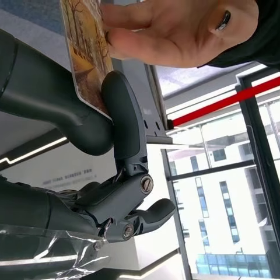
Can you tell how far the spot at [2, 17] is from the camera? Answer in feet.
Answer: 5.6 ft
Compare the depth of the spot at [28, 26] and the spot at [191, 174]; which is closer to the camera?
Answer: The spot at [28, 26]
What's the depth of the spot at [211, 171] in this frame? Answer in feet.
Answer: 13.4 ft
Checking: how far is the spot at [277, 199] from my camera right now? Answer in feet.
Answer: 10.7 ft
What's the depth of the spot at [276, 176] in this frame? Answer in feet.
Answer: 10.9 ft
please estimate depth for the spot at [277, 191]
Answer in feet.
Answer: 10.8 ft
